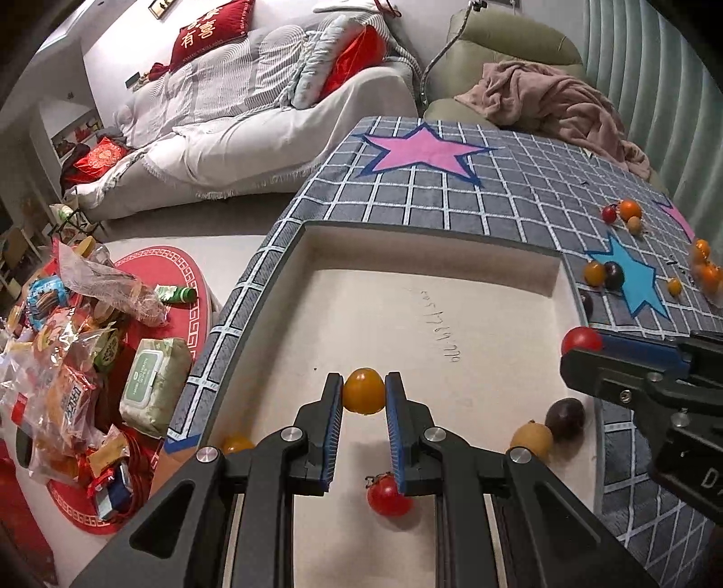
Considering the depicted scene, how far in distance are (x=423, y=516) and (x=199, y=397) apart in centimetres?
15.4

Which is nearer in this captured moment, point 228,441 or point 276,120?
point 228,441

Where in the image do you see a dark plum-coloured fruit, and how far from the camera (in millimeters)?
[565,417], 116 millimeters

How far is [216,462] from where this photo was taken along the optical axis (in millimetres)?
61

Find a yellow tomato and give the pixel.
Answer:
[237, 444]

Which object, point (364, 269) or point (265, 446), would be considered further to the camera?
point (364, 269)

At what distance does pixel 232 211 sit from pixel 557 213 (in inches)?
55.15

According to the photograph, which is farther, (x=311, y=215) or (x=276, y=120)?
(x=276, y=120)

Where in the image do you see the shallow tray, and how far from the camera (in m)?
(434,247), 0.199 m

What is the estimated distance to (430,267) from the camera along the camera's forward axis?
20.7cm

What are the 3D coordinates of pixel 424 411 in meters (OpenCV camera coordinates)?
(0.022, 0.037, 0.096)

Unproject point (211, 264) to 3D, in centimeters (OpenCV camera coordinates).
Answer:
(-67.0, -19.7, 107.6)

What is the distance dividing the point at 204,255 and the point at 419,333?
4.066 ft

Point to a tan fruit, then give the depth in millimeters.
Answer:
(532, 439), 110 millimeters

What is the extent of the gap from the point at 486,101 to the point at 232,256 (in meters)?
1.122

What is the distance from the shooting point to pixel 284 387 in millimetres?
164

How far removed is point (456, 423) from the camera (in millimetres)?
142

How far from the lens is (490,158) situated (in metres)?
0.341

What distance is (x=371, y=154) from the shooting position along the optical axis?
0.352 meters

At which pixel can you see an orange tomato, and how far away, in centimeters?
(364,391), 11.2 centimeters

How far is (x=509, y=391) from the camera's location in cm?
14.9

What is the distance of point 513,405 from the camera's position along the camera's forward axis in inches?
5.66
